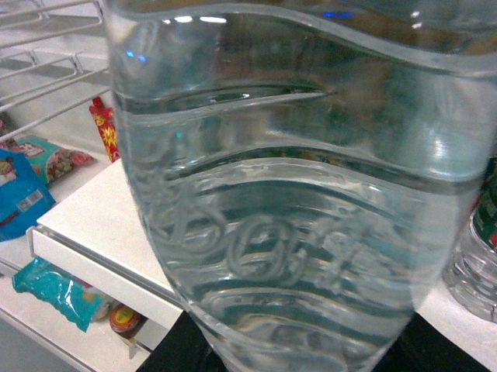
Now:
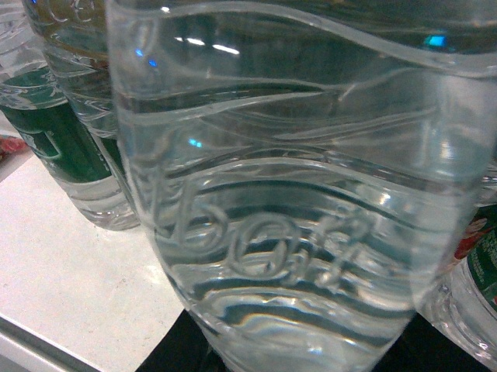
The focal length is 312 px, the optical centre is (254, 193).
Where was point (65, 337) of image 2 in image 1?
[155, 281]
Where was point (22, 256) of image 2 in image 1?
[118, 224]
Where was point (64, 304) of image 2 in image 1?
[153, 259]
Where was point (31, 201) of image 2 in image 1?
[123, 186]
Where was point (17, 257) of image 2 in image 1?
[114, 224]
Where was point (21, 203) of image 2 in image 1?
[115, 187]
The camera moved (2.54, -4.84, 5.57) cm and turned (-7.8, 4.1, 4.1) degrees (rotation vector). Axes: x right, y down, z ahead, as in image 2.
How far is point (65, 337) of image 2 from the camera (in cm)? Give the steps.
Same point in image 1: (155, 281)
Lens distortion: small
With the camera's turn undone = (155, 281) rotated by (7.8, -4.1, -4.1) degrees = (138, 246)
Shift in y = 246 - 337 = -91 px
Pixels from centre = 246 - 193 = 53 px
Depth = (focal length * move down - pixels from centre * move ahead) / shift = (312 * (-4.84) - 53 * 5.57) / (-91) = (-1510.08 - 295.21) / (-91) = -1805.29 / (-91) = 19.8 cm
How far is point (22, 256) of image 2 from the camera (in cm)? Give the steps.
Same point in image 1: (118, 224)
Lens distortion: small
With the camera's turn undone = (118, 224) rotated by (7.8, -4.1, -4.1) degrees = (93, 192)
Shift in x = 93 - 22 = 71 px
Pixels from centre = 93 - 254 = -161 px
Depth = (focal length * move right - pixels from centre * move ahead) / shift = (312 * 2.54 - (-161) * 5.57) / 71 = (792.48 - (-896.77)) / 71 = 1689.25 / 71 = 23.8 cm
